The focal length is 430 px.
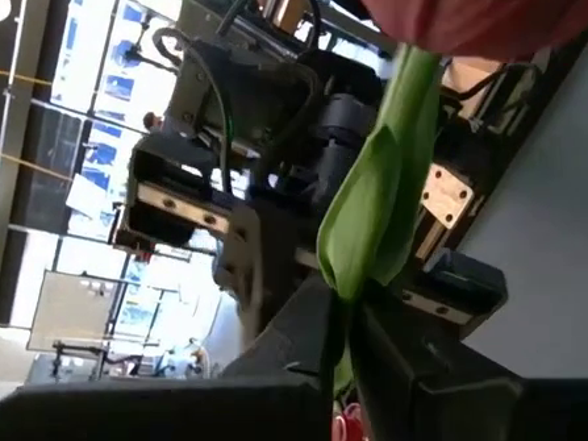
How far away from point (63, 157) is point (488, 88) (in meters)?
4.683

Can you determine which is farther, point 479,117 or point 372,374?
point 479,117

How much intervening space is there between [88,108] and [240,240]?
182.41 inches

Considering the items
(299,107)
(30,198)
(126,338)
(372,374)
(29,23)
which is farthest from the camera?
(126,338)

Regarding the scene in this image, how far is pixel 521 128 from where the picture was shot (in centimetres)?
42.8

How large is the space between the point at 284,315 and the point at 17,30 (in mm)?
4877

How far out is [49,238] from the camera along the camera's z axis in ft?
15.203

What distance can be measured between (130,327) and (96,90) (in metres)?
2.647

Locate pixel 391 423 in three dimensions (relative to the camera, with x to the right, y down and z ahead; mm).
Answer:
(16, 33, 68)

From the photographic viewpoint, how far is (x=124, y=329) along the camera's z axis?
16.320 ft

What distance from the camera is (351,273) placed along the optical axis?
0.309ft

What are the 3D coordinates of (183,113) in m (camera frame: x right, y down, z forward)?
(-0.066, -0.064, 0.257)

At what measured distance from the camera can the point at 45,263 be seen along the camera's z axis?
4.714m

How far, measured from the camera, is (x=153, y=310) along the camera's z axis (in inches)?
197.52

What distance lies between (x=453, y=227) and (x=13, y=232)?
5.144 meters

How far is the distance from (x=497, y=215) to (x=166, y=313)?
16.714 feet

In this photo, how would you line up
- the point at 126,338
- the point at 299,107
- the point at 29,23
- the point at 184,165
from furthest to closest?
the point at 126,338 → the point at 29,23 → the point at 299,107 → the point at 184,165

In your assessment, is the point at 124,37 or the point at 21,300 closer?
the point at 124,37

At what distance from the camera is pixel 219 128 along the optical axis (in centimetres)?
25.6

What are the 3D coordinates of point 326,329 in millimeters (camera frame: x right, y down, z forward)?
(6, 19, 74)

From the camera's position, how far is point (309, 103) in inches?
9.85

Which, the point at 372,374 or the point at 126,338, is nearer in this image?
the point at 372,374

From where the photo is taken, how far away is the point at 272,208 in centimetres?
18.0
